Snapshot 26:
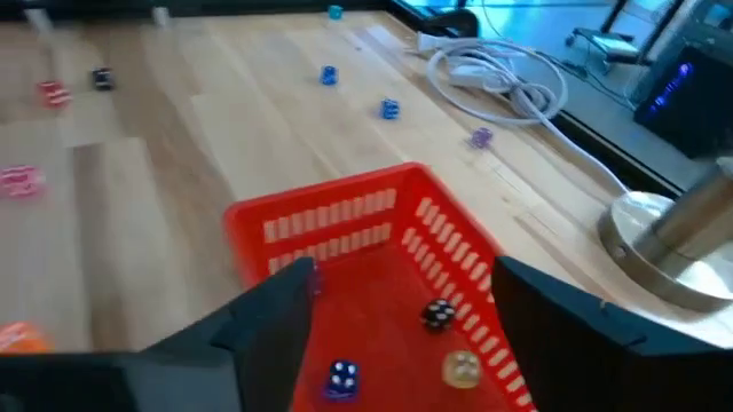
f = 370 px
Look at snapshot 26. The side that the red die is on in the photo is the left.
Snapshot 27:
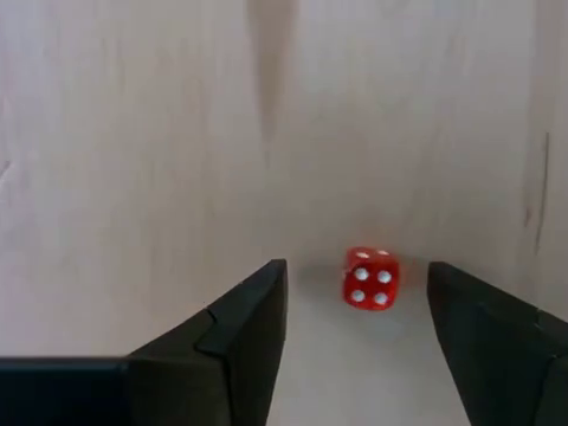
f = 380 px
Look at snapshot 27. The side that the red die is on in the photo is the right.
